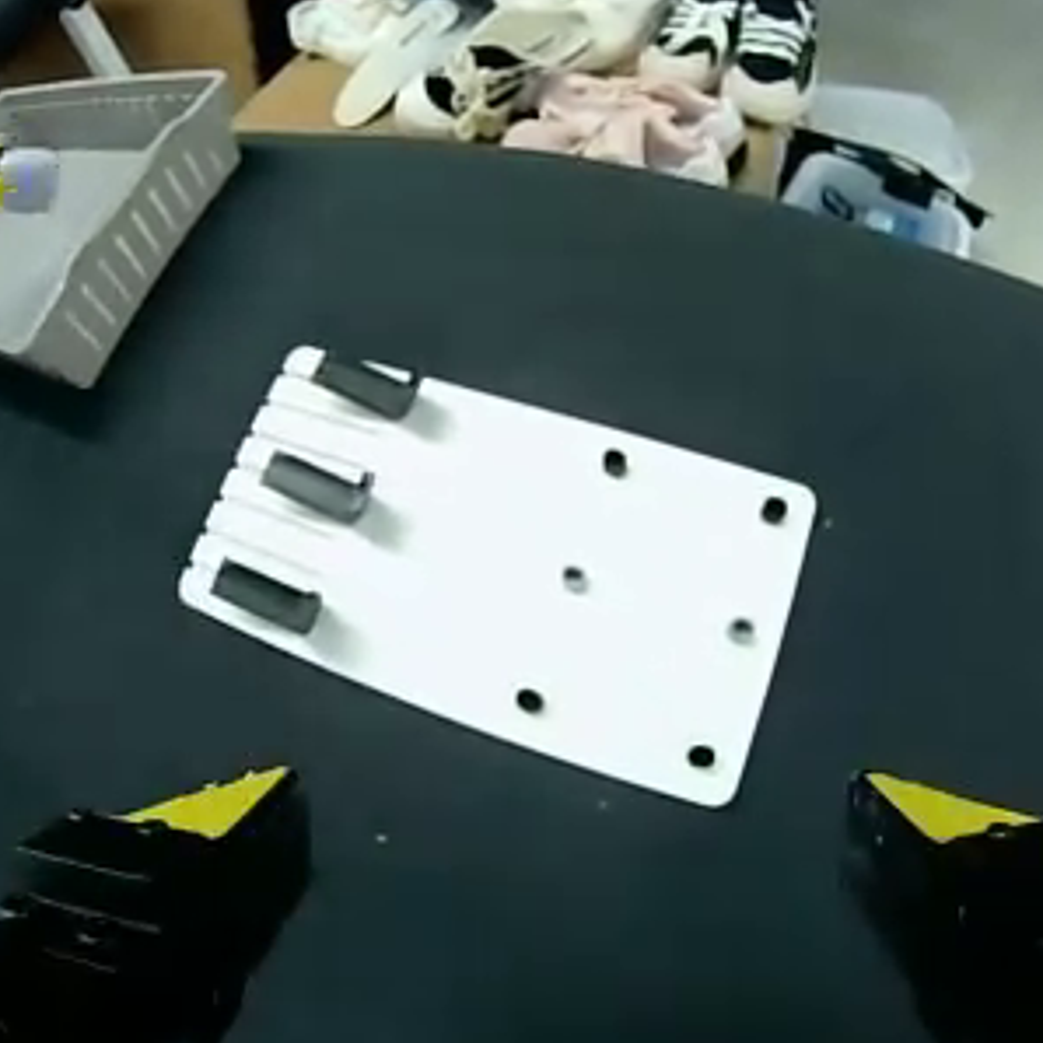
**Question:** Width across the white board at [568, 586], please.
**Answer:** 159 mm

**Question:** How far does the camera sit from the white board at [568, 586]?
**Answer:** 342 mm

